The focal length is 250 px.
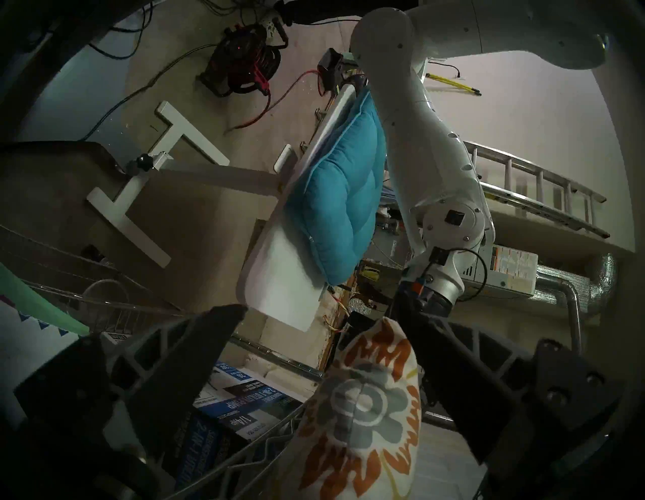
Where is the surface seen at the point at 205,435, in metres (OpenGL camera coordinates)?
(-0.134, -0.226, -0.253)

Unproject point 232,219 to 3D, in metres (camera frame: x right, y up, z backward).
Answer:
(-0.512, 0.153, -1.427)

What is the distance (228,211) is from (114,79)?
2.810ft

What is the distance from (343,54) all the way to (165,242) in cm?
233.6

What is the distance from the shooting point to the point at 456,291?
283mm

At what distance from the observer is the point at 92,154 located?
2.257ft

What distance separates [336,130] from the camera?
0.559m

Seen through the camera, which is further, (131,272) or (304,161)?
(131,272)

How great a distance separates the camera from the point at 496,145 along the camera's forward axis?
2.009 meters

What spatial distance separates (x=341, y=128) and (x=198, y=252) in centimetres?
101.9

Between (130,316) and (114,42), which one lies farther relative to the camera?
(114,42)

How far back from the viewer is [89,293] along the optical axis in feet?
2.043

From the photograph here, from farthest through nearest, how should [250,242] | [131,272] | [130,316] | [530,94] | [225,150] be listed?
[530,94] > [250,242] > [225,150] > [131,272] > [130,316]

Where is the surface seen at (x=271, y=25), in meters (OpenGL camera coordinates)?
(-0.261, 1.204, -1.166)

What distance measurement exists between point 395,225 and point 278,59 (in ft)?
5.333

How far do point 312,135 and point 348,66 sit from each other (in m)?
0.862

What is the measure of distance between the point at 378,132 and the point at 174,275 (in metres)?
1.082

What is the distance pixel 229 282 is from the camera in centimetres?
153.2

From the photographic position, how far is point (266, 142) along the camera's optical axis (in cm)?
156.0

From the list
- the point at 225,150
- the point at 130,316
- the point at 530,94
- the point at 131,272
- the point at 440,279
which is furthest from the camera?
the point at 530,94

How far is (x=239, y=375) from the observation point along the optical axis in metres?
0.444

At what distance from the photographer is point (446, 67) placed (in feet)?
8.037

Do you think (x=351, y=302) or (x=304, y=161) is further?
(x=351, y=302)
